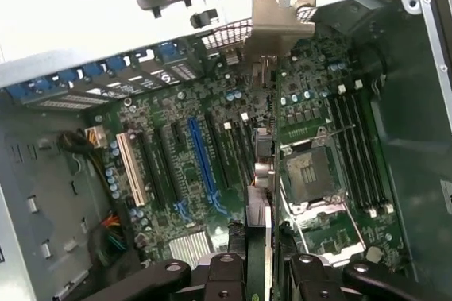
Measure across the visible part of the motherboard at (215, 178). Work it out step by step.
Real size ~ 31.9 cm
Endpoints: (114, 199), (379, 145)
Size in pixels = sqrt((379 - 114)**2 + (199 - 145)**2) = 270 px
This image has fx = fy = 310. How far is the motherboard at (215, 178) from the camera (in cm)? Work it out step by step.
Distance from the camera = focal length * real size / size in pixels = 310 * 31.9 / 270 = 36.6 cm
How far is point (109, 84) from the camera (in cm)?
27.9
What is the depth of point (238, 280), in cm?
9.3
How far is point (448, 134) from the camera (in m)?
0.23
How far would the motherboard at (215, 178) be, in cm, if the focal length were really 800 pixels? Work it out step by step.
Distance from the camera = focal length * real size / size in pixels = 800 * 31.9 / 270 = 94.5 cm
